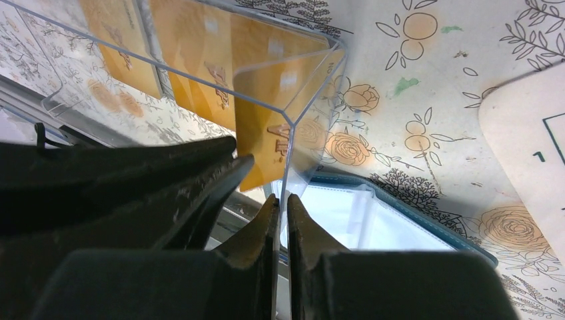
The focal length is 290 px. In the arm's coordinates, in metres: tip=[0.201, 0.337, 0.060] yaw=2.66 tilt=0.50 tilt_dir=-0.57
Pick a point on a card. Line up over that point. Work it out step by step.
Card: pixel (112, 16)
Where the gripper would land: (318, 147)
Error right in the image ≈ -0.162 m
Error up in the image ≈ 0.046 m
Image right, in the arm's axes = (cos(yaw), sin(yaw)) = (cos(2.66), sin(2.66)) = (-0.886, 0.463)
Image up, in the arm's axes = (-sin(yaw), cos(yaw)) = (-0.463, -0.886)
Move = error right × image right + error up × image up = -0.162 × (-0.886, 0.463) + 0.046 × (-0.463, -0.886) = (0.122, -0.116) m
Target = tip + move = (0.201, 0.337) + (0.122, -0.116) = (0.323, 0.221) m
Distance to move = √(0.122² + (-0.116)²) = 0.168 m
Lined up already (within 0.02 m)? 0.168 ≥ 0.02, so no
